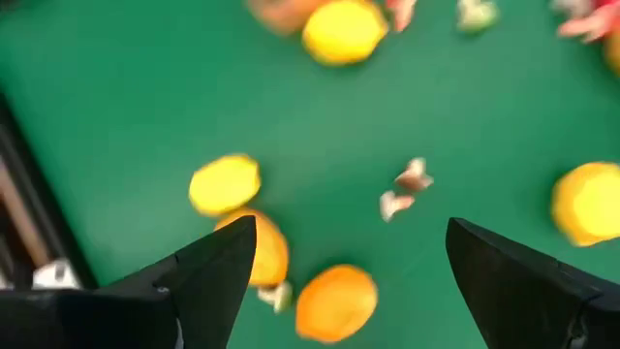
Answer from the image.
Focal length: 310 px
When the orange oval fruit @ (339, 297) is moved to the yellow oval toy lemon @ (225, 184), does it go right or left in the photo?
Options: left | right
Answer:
left
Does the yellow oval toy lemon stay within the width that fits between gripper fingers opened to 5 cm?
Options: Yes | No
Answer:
No
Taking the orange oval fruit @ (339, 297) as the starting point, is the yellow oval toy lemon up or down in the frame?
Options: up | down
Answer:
up
